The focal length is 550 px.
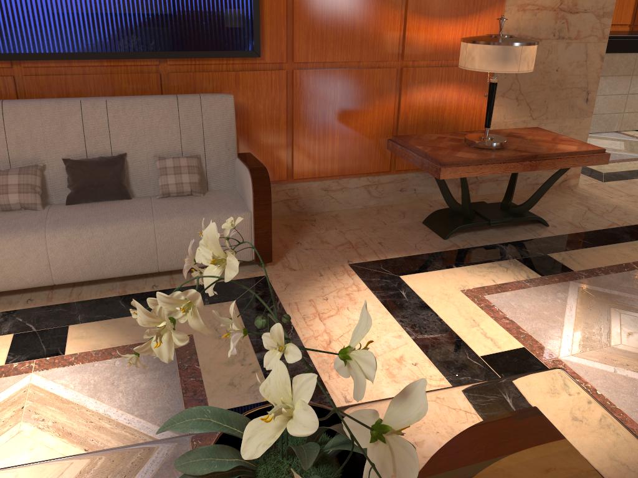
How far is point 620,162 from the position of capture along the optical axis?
5.58 m

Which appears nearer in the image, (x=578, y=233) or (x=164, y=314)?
(x=164, y=314)

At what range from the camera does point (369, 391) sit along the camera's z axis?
7.38 ft

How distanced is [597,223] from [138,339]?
326 centimetres

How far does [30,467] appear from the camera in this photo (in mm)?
1248

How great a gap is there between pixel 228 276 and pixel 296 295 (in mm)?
2047

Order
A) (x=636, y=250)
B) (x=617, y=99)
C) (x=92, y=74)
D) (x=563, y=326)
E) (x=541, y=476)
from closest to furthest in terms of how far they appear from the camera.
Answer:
(x=541, y=476), (x=563, y=326), (x=92, y=74), (x=636, y=250), (x=617, y=99)

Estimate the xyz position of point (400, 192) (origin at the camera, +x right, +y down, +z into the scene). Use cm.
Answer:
(64, -19, 429)

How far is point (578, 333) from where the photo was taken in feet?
8.79

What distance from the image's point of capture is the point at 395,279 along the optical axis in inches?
124

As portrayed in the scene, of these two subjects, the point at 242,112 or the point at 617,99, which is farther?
the point at 617,99

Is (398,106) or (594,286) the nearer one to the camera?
(594,286)

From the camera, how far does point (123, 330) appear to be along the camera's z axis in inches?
103

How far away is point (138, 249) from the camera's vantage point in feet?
9.62

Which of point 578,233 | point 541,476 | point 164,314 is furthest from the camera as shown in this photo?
point 578,233

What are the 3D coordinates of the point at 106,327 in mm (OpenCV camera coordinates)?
(-1019, 528, 2645)

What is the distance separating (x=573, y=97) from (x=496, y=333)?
2684mm

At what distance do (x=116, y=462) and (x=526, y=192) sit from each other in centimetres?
411

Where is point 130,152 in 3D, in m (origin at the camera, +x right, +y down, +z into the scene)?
(-1.08, -0.37, 3.17)

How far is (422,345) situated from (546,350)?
57 centimetres

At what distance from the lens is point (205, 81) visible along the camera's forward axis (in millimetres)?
3467

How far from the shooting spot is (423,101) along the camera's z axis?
4.01 m

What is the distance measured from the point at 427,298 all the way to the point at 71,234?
1878mm
